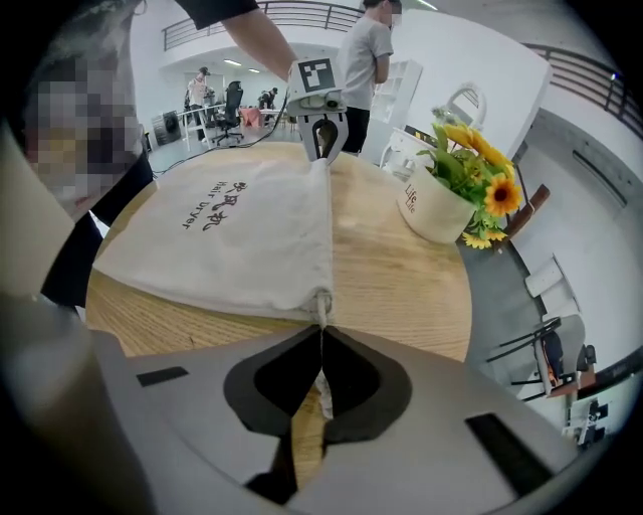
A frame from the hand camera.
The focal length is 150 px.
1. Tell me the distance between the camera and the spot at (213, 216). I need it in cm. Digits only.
15.6
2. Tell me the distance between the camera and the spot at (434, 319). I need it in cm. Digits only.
12.7
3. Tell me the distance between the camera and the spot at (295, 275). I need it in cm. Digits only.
12.1
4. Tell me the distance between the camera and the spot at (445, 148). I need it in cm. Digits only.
16.0
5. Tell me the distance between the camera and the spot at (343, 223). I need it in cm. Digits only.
19.1
